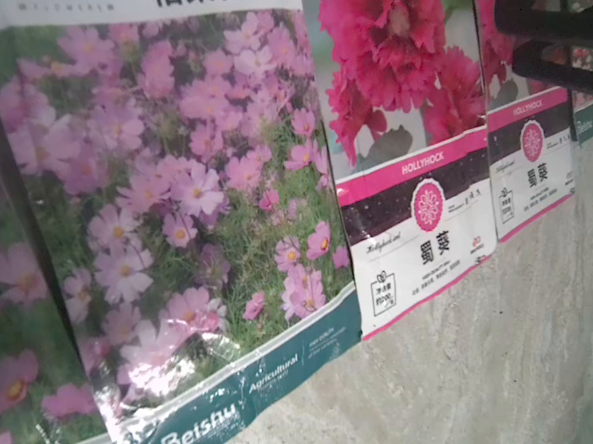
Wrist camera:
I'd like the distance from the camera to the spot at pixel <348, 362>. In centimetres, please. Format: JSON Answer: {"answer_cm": 19.8}
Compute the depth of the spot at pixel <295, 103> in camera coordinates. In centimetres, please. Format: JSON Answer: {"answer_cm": 16.9}
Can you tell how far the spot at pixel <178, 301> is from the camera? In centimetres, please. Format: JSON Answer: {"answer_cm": 14.1}
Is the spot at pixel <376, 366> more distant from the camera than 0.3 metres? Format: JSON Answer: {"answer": false}
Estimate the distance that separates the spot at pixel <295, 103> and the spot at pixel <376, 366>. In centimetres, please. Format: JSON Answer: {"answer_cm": 11.8}
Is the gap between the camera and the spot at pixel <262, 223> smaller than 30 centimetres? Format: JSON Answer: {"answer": true}
